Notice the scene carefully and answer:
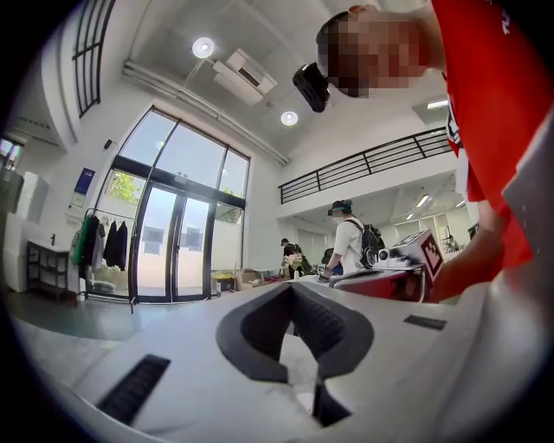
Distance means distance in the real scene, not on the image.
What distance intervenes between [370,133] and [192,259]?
5073 millimetres

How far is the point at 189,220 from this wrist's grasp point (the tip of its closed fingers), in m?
2.963

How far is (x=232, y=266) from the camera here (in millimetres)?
2834

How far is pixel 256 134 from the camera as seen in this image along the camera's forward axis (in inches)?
145.68

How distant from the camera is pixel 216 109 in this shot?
2.402 meters

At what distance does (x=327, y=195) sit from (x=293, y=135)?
2849 millimetres

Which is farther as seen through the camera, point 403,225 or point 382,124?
point 403,225

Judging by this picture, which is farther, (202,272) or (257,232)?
(257,232)

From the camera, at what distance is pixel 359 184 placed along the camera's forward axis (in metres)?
2.641

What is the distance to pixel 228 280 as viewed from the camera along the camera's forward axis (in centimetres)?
242.2

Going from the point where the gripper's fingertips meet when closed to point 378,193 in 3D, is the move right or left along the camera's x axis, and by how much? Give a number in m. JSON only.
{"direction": "right", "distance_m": 2.073}

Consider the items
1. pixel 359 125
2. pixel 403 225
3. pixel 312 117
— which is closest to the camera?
pixel 359 125

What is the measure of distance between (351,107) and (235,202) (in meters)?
4.490

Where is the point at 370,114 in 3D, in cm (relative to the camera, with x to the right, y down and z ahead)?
(243.7, -289.8, 264.9)

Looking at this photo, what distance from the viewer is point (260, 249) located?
325.8 centimetres

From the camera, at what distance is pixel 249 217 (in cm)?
321.3

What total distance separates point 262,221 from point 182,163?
2.413m

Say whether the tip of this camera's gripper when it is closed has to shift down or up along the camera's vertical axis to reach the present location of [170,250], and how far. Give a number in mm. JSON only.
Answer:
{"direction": "down", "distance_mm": 555}

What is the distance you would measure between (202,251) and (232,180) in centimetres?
196.4

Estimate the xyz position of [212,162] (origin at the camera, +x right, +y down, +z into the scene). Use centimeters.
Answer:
(-181.5, -142.9, 293.8)

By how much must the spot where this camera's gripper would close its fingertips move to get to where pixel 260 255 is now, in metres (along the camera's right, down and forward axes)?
(-0.606, 0.908, 3.105)

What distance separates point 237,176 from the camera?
3472mm

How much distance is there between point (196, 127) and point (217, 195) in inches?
75.37

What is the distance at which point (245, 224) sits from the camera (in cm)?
322.7

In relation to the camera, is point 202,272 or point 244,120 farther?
point 244,120

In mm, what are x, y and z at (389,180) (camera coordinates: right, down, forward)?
(2207, -784, 2212)

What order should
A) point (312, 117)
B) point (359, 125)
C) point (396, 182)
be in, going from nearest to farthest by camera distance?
1. point (396, 182)
2. point (359, 125)
3. point (312, 117)
